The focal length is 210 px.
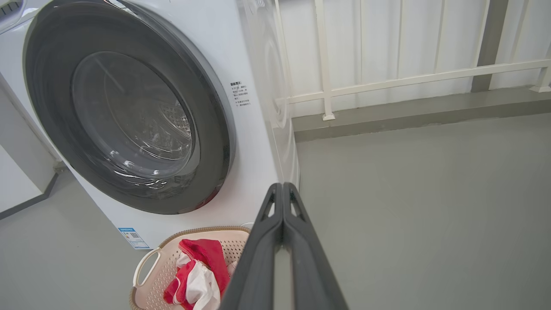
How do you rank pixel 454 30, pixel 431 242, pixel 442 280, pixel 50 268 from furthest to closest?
pixel 454 30 → pixel 50 268 → pixel 431 242 → pixel 442 280

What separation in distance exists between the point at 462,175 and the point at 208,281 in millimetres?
851

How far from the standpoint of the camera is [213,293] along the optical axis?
424 mm

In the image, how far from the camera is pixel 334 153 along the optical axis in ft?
3.33

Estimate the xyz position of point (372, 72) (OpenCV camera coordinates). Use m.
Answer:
(0.545, -0.436, 1.158)

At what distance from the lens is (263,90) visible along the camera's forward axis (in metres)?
0.42

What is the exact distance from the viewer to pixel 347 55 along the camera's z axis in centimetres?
112.7

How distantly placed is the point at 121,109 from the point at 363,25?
44.31 inches

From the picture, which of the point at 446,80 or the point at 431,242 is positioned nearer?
the point at 431,242

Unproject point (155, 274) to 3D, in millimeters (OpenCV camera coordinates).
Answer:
(-297, 310, 520)

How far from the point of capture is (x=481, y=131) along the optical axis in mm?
898

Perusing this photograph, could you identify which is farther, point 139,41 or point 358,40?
point 358,40

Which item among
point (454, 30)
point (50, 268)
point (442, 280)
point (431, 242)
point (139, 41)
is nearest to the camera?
point (139, 41)

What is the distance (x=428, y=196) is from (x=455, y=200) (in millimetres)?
71

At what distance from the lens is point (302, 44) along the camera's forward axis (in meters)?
1.11

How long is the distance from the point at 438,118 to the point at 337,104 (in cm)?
51.4

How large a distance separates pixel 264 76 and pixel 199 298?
1.564 feet

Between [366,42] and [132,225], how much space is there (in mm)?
1306

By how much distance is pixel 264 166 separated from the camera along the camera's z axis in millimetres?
473

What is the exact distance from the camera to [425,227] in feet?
1.88

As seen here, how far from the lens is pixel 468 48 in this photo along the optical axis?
1048 mm

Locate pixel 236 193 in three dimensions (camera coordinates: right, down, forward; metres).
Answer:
(-0.092, 0.103, 0.523)

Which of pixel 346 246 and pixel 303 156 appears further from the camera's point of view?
pixel 303 156
